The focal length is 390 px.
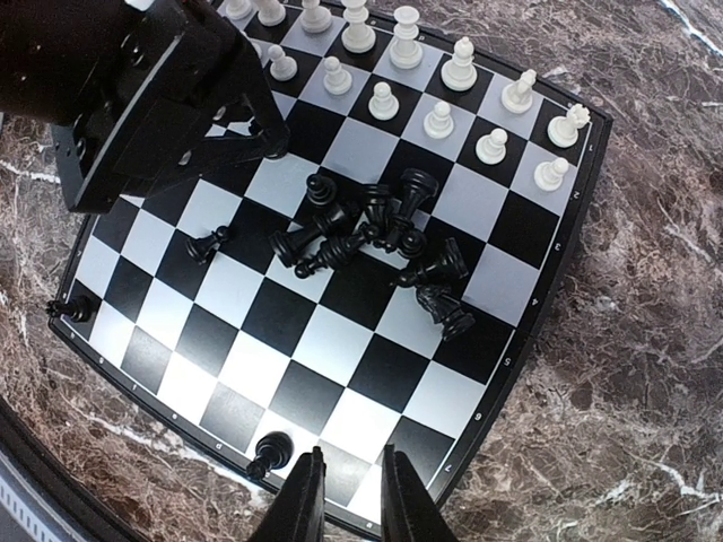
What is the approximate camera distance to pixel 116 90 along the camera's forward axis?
0.279 ft

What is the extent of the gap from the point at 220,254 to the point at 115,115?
0.121 metres

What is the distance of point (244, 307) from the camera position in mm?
198

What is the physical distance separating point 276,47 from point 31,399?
0.324 m

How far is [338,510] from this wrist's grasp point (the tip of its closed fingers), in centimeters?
12.1

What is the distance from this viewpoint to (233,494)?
0.209 meters

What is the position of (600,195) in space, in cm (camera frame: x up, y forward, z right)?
(4.5, 19.6, 14.9)

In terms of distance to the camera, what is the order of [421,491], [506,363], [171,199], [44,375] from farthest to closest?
[44,375] > [171,199] > [506,363] > [421,491]

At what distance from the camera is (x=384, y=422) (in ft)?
0.610

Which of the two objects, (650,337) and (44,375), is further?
(44,375)

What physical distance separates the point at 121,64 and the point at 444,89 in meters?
0.165

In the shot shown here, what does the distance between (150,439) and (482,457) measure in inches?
8.23

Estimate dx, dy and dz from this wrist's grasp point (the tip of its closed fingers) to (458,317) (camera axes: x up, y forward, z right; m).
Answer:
(0.031, 0.077, 0.048)

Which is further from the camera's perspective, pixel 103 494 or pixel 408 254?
pixel 103 494

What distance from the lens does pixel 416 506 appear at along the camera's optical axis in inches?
2.62

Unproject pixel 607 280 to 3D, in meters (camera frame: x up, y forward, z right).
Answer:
(-0.005, 0.193, 0.149)

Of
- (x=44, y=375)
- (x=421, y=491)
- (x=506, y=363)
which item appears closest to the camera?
(x=421, y=491)

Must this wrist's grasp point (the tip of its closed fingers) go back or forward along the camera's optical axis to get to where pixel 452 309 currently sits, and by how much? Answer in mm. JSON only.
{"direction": "forward", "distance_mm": 81}

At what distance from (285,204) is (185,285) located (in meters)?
0.072

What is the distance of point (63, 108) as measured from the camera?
0.085 metres

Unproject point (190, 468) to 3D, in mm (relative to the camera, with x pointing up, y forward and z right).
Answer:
(-126, 213, -103)

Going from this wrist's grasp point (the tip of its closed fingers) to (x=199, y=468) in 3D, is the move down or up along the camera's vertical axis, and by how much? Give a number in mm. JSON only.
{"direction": "down", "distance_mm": 73}

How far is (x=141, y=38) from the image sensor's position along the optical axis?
0.080 meters

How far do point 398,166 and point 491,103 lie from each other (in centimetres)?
6.6

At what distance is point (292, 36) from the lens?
20.8cm

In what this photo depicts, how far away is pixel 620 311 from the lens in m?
0.190
